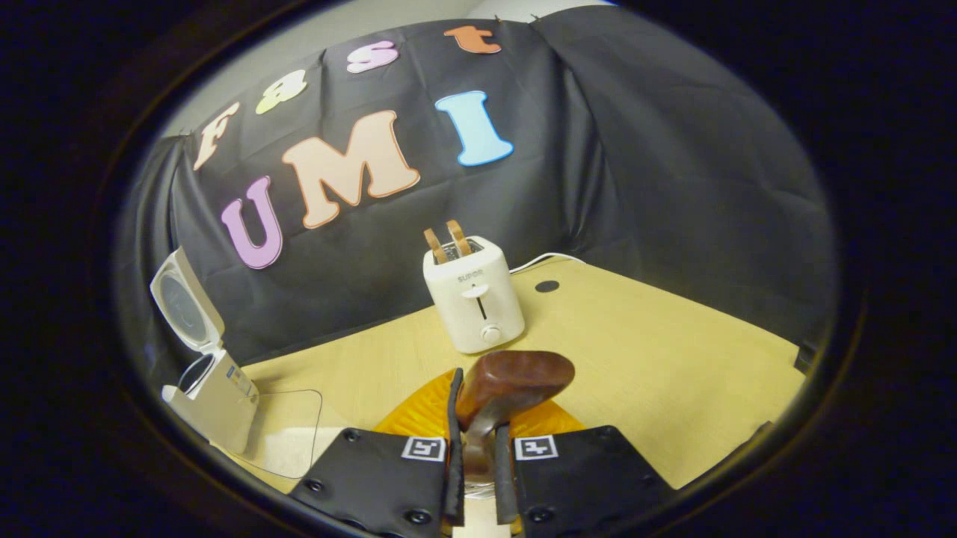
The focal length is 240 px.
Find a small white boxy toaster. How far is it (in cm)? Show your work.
Position in the image: (463, 264)
Endpoints: (432, 298), (509, 270)
Span in pixels = √((509 − 432)² + (298 − 270)²) = 82 px
Physical span ≈ 11.3 cm
Distance = focal length × physical span / span in pixels = 240 × 11.3 / 82 = 33.1 cm
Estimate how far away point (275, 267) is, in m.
0.537
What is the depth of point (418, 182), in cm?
59.1
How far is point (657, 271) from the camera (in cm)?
65.3
